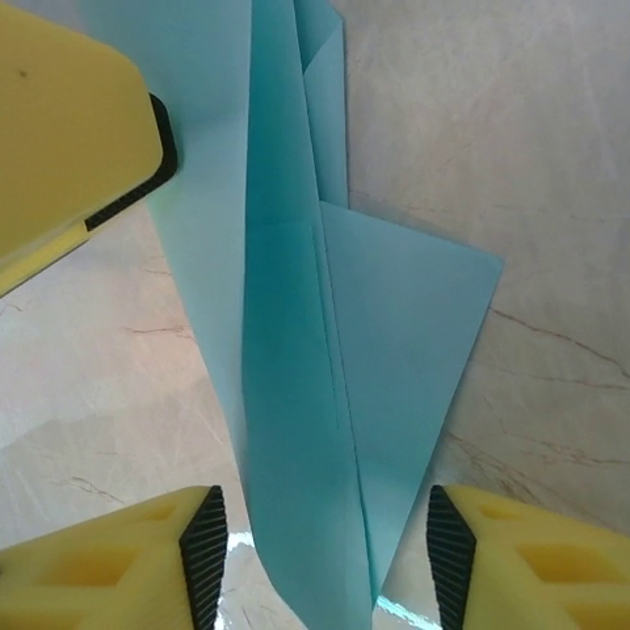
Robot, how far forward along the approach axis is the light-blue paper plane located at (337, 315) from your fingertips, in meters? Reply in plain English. Depth-wise, along the approach, the light-blue paper plane located at (337, 315) lies in front of the fingers by 0.023 m.
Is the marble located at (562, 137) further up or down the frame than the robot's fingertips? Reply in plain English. The marble located at (562, 137) is further up in the frame.
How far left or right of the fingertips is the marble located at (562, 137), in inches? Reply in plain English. The lateral move that lines the hand up with the marble located at (562, 137) is 1.4 in to the right.
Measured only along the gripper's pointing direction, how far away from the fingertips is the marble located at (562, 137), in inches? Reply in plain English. For the fingertips to be even with the marble located at (562, 137), the arm must advance 0.5 in.
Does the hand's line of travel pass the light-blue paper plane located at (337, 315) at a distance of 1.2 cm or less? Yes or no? no
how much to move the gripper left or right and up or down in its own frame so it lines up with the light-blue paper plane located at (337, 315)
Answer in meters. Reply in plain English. To line the gripper up with the light-blue paper plane located at (337, 315) in its own frame, it should move 0.002 m to the right and 0.028 m up.
